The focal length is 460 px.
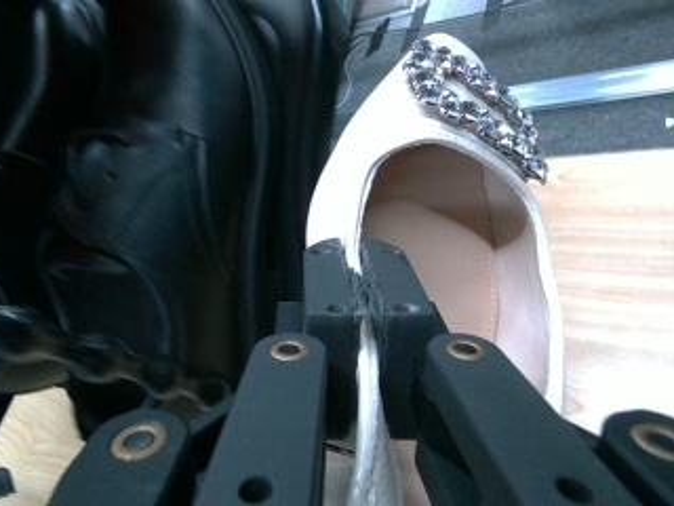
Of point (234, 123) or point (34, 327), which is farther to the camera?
point (234, 123)

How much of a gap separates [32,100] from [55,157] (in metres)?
0.04

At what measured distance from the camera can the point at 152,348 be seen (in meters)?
0.21

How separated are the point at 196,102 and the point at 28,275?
17.3cm

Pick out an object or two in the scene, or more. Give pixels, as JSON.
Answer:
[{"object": "jewelled toe buckle", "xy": [477, 100]}]

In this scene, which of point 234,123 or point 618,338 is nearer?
point 234,123

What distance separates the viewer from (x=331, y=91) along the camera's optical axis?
24.9cm

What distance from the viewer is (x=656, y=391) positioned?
0.892 ft

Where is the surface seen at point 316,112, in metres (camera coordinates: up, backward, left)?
(0.075, -0.246, 0.011)

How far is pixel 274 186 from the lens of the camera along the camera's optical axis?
246mm

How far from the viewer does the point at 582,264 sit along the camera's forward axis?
0.32 m

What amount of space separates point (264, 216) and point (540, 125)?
3.644 ft

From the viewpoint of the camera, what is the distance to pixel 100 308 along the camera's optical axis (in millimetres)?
208

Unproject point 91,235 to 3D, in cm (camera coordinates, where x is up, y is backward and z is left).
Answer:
(0.8, -19.8, 11.0)

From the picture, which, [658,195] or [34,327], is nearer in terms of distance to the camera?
[34,327]

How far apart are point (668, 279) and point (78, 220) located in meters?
0.34

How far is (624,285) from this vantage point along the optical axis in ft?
1.00

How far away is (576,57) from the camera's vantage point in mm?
1206
